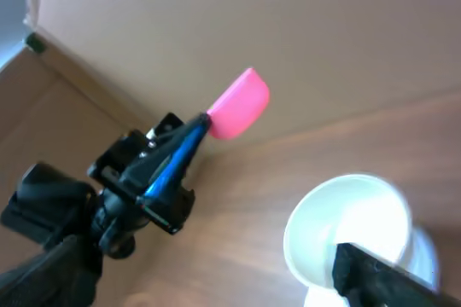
Q1. With the cup as the goal, is the required motion of the bowl @ 350,226 to the left or to the right in the image?
A1. left

Q2. Looking at the gripper camera image, is the cup narrower than 2 inches?
A2. yes

Q3. Picture-wise, is the bowl @ 350,226 up or down from the cup?
A3. down

